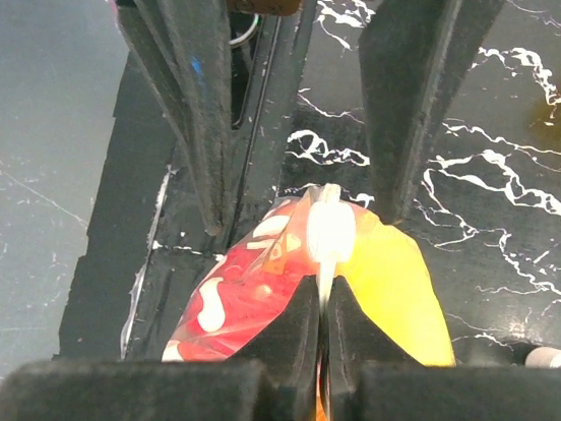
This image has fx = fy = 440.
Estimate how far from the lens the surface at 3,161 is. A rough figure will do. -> 41 centimeters
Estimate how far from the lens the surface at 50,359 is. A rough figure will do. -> 37 centimeters
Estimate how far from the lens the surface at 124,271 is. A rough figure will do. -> 38 centimeters
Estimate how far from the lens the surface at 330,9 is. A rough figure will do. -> 42 centimeters
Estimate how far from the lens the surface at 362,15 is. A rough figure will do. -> 41 centimeters
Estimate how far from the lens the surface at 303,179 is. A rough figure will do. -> 39 centimeters
